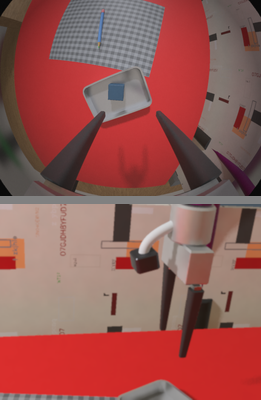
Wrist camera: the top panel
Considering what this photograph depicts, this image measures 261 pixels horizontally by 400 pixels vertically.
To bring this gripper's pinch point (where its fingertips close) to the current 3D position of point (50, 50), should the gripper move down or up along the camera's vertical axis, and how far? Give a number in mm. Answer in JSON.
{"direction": "up", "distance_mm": 186}

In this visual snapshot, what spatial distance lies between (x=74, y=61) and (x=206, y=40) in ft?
1.52

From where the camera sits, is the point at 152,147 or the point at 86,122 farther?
the point at 152,147

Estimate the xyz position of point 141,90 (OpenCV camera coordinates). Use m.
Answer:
(0.029, -0.022, 0.264)

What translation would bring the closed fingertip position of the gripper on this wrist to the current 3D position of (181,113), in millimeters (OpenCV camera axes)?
(171, 28, 158)

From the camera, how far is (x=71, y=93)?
263 millimetres

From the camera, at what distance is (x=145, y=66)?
25.0cm

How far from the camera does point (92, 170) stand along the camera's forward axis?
363 mm

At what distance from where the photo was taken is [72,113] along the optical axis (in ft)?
0.92

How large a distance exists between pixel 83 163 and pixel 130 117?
1.124ft

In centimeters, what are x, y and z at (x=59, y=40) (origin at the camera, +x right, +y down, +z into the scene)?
(-23.7, -19.2, 21.4)

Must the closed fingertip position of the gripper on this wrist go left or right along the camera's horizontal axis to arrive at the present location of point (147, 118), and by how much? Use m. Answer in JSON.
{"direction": "right", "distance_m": 0.051}

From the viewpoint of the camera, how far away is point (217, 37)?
25.9 cm

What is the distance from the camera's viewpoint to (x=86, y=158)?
335 millimetres

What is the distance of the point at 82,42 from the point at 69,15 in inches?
5.59

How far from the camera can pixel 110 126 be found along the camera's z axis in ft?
0.97

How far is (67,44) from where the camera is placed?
0.726 feet

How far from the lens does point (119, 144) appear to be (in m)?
0.31

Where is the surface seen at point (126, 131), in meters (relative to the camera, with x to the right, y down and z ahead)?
(-0.014, 0.109, 0.300)

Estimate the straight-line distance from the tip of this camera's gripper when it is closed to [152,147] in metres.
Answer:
0.26

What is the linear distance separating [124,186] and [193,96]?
24.67 inches

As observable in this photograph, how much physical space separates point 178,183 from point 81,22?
238.8 cm

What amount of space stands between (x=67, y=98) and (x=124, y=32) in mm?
268

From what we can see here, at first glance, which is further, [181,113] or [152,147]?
[152,147]
